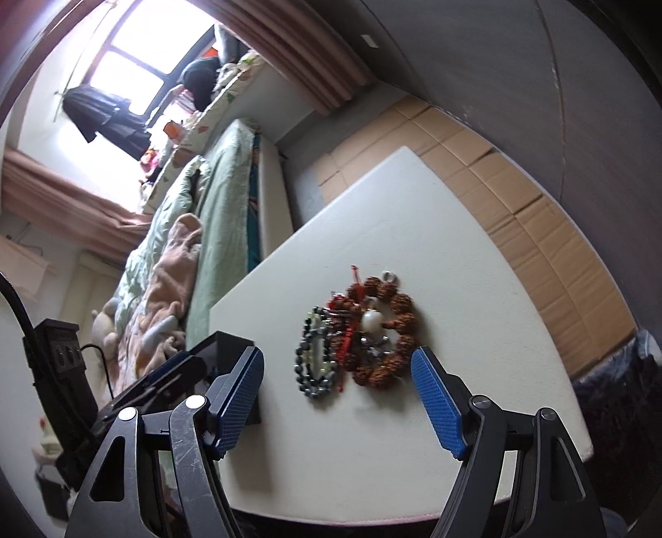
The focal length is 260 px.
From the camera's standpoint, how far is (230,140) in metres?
1.02

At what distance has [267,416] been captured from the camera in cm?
26.4

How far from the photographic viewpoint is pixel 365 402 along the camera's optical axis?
201mm

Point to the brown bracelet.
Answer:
(393, 331)

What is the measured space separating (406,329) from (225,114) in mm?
1728

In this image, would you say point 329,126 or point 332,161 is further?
point 329,126

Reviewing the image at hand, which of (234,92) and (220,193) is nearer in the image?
(220,193)

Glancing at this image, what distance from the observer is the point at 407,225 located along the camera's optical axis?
0.23 m

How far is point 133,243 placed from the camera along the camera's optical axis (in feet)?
5.53

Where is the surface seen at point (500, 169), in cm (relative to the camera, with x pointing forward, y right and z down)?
(60.4, 50.9, -35.3)

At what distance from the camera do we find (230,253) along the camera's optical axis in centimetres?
59.8

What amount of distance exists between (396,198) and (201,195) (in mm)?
850

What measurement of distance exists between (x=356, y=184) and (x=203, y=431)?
0.30 meters

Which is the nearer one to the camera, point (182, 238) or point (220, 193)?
point (182, 238)

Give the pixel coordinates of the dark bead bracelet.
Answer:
(308, 364)

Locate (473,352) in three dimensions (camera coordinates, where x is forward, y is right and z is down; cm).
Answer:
(15.8, 9.9, 4.8)

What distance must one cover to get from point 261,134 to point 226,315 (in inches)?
57.09

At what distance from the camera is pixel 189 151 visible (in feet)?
4.50

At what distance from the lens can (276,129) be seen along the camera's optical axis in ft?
4.79
